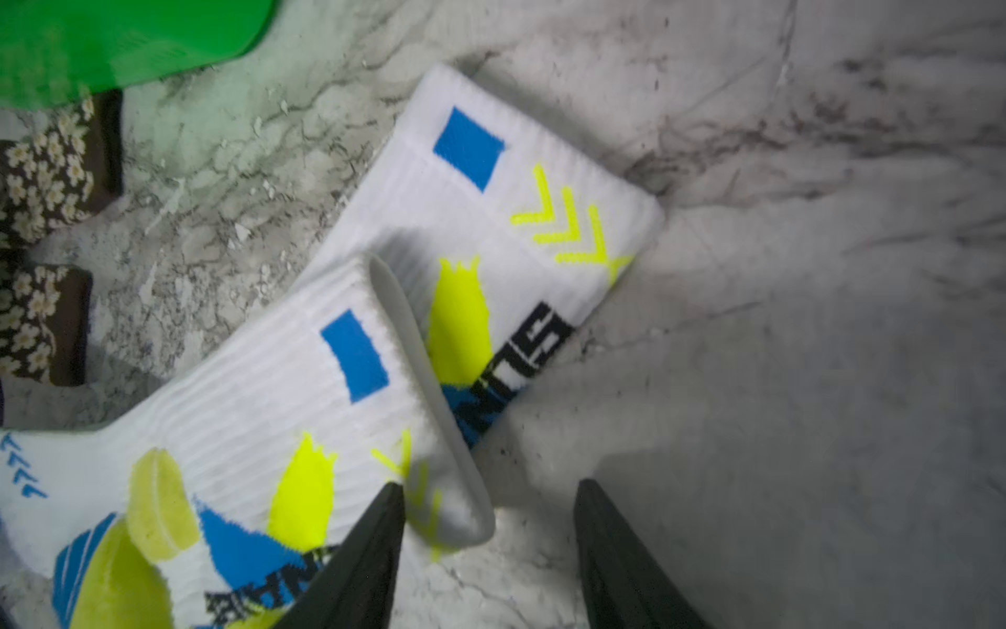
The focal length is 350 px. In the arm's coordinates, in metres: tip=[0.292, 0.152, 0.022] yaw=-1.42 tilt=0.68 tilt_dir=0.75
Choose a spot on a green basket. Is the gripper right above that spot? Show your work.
Green basket: pixel (75, 46)
Going straight down, the gripper lands at: (492, 505)
Error right in the image: about -0.194 m
Error up in the image: about 0.162 m
Image right, in the arm's axes = (cos(yaw), sin(yaw)) = (cos(-1.42), sin(-1.42)) = (0.150, -0.989)
Image up, in the arm's axes = (-sin(yaw), cos(yaw)) = (0.989, 0.150)
Move = error right * image right + error up * image up = -0.194 * (0.150, -0.989) + 0.162 * (0.989, 0.150) = (0.131, 0.216) m
Goal = tip + move = (0.292, 0.152) + (0.131, 0.216) = (0.423, 0.368) m
Length of the move = sqrt(0.131^2 + 0.216^2) = 0.253 m
Lined up (within 0.02 m)? 0.253 >= 0.02, so no
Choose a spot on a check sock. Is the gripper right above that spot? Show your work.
Check sock: pixel (504, 230)
Going straight down, the gripper lands at: (492, 505)
Error right in the image: about 0.004 m
Error up in the image: about 0.070 m
Image right, in the arm's axes = (cos(yaw), sin(yaw)) = (cos(-1.42), sin(-1.42)) = (0.150, -0.989)
Image up, in the arm's axes = (-sin(yaw), cos(yaw)) = (0.989, 0.150)
Move = error right * image right + error up * image up = 0.004 * (0.150, -0.989) + 0.070 * (0.989, 0.150) = (0.070, 0.007) m
Goal = tip + move = (0.292, 0.152) + (0.070, 0.007) = (0.362, 0.159) m
Length of the move = sqrt(0.070^2 + 0.007^2) = 0.070 m
Lined up (within 0.02 m)? 0.070 >= 0.02, so no
